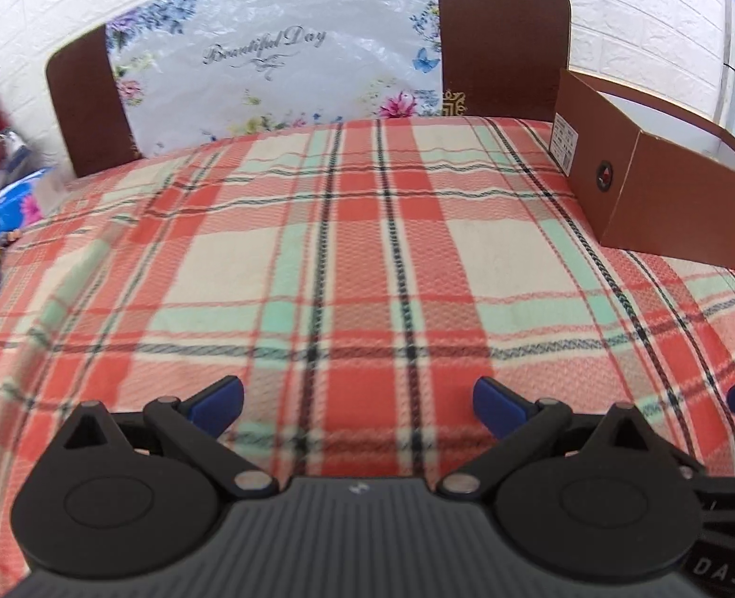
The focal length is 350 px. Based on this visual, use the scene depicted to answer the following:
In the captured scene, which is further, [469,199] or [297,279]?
[469,199]

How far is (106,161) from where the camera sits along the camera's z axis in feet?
1.400

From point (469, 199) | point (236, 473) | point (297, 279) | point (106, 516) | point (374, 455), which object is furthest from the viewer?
point (469, 199)

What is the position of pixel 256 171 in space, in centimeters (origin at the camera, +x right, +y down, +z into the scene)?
(-10.8, -12.5, 31.8)

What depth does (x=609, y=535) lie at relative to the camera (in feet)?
0.126

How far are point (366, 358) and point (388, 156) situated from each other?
0.754 ft

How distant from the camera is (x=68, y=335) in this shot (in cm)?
18.2

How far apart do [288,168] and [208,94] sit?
0.215 m

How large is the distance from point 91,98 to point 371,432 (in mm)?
590

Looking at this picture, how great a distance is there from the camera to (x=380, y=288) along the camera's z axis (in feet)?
0.660

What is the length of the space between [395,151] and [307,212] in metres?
0.132

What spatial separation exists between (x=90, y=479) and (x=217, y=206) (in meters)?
0.270

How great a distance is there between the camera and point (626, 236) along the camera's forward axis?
0.708 feet

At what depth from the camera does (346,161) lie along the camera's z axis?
32.1cm

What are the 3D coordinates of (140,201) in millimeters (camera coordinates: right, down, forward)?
(-234, -100, 300)

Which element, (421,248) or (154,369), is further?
(421,248)

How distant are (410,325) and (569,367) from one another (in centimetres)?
8.7

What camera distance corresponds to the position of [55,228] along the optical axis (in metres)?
0.293

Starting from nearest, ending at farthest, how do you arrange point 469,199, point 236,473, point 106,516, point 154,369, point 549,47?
point 106,516
point 236,473
point 154,369
point 469,199
point 549,47

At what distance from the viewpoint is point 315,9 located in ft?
1.053

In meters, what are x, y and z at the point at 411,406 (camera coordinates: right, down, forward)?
(0.019, 0.047, 0.148)

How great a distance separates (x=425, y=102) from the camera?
420 mm

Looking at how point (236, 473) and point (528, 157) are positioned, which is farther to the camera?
point (528, 157)
